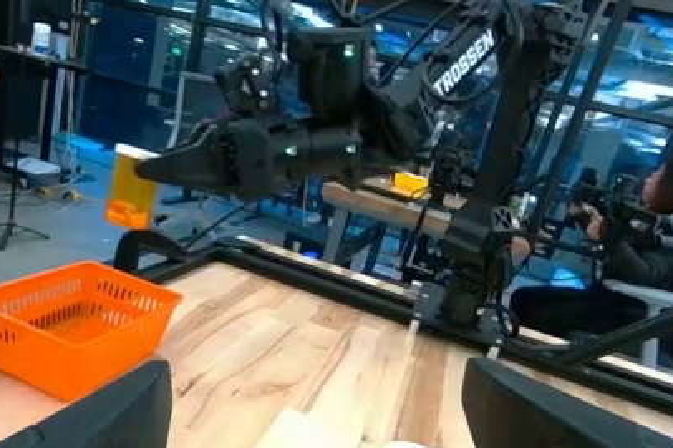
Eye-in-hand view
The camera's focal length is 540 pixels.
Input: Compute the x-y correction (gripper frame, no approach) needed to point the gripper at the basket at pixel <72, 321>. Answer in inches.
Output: Go 8 in left and 6 in down.
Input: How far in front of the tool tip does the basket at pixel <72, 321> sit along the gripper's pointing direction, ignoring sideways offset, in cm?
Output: 37 cm or so.
